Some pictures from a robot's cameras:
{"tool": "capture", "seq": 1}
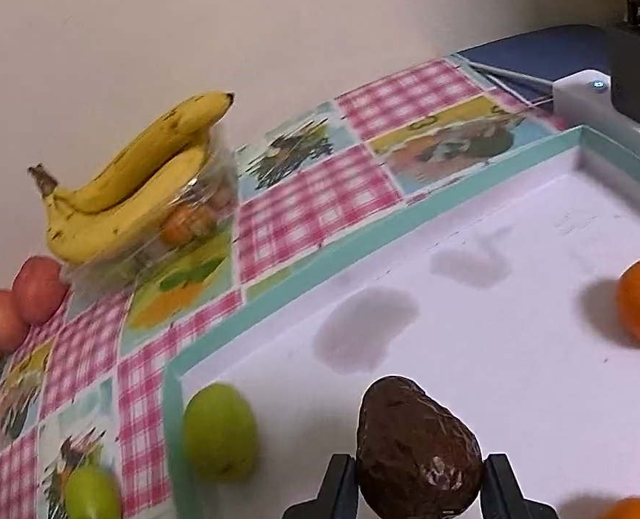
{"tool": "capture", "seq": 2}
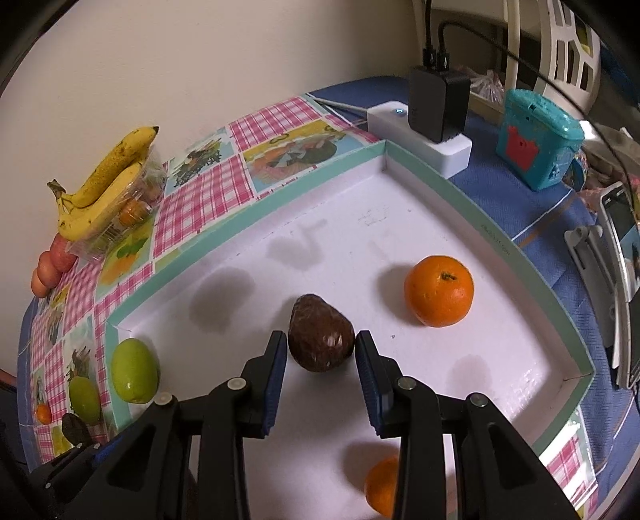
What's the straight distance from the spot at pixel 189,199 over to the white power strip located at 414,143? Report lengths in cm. Approximately 24.5 cm.
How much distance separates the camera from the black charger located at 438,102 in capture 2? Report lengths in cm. Approximately 13.9 cm.
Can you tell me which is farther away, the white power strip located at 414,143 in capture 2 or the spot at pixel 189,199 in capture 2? The spot at pixel 189,199 in capture 2.
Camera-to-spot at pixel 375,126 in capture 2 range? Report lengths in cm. Approximately 22.5 cm.
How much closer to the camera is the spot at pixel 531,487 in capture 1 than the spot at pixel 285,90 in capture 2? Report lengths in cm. 18.7 cm.
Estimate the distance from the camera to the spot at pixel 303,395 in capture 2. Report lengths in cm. Approximately 12.9 cm.
